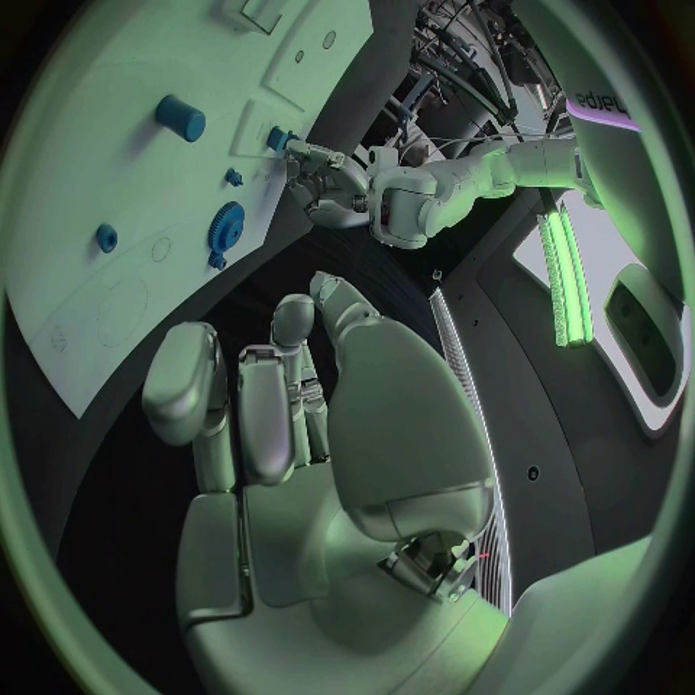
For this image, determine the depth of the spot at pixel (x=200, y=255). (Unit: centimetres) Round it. Around 20 centimetres.
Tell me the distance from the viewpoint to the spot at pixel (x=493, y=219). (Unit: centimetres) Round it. Around 209 centimetres.
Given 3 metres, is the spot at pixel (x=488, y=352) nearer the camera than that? Yep.
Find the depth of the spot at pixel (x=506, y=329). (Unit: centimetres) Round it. Around 145 centimetres.
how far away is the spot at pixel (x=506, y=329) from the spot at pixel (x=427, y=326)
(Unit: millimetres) Around 969 millimetres.
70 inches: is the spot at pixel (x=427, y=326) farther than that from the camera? Yep.
